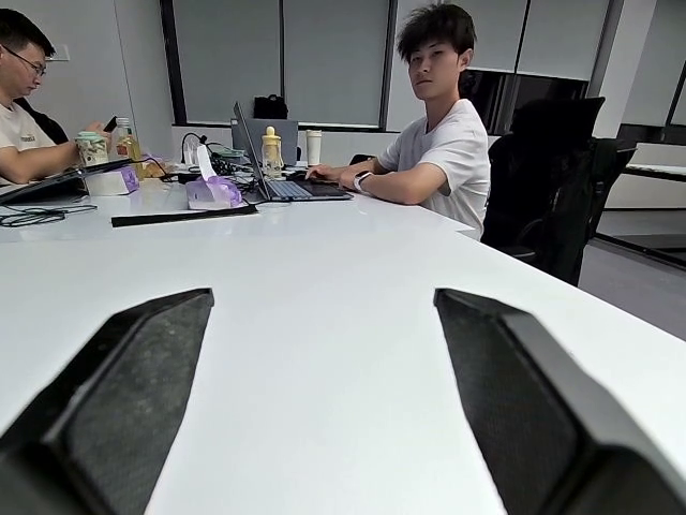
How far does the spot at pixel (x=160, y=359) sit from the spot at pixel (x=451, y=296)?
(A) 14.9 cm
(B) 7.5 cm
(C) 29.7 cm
(B) 7.5 cm
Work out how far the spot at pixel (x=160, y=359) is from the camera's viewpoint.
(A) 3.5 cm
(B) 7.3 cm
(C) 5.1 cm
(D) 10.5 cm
(B) 7.3 cm
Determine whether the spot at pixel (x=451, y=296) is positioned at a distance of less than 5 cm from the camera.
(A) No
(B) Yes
(A) No
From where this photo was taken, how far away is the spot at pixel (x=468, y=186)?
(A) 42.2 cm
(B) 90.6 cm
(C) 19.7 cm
(B) 90.6 cm
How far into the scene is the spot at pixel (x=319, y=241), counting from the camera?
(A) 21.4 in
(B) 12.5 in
(A) 21.4 in
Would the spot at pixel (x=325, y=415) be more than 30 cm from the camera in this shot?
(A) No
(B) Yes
(A) No
